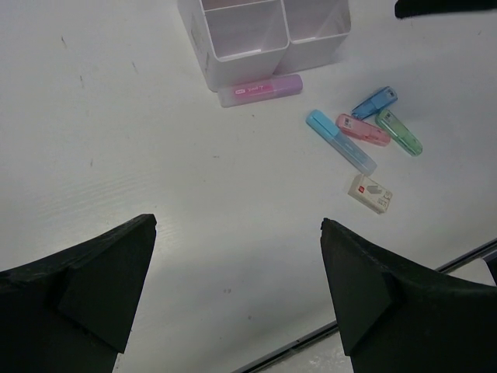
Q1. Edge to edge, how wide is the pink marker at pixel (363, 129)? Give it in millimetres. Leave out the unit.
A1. 28

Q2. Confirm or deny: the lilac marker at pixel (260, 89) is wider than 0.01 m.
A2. yes

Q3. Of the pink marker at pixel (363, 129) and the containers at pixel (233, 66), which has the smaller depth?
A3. containers

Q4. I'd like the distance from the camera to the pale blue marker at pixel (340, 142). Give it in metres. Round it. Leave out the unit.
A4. 0.41

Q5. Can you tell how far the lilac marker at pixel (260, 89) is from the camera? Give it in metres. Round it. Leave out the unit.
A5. 0.40

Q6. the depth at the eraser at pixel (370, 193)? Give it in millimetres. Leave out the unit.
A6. 404

